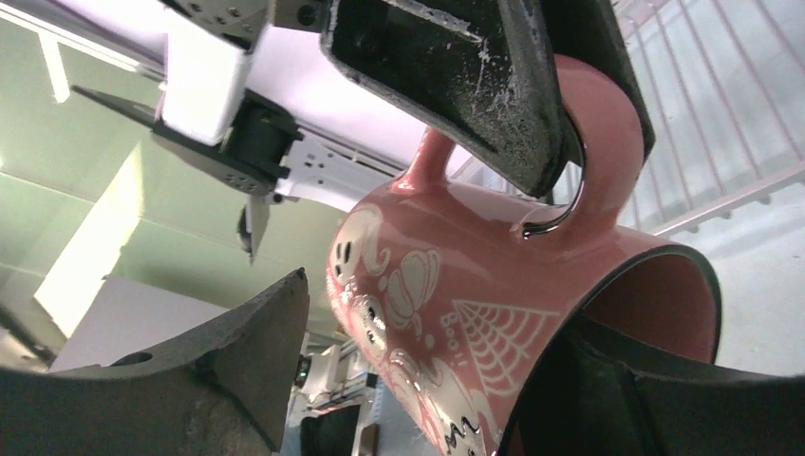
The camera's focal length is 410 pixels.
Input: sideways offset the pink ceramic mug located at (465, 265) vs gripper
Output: 16mm to the right
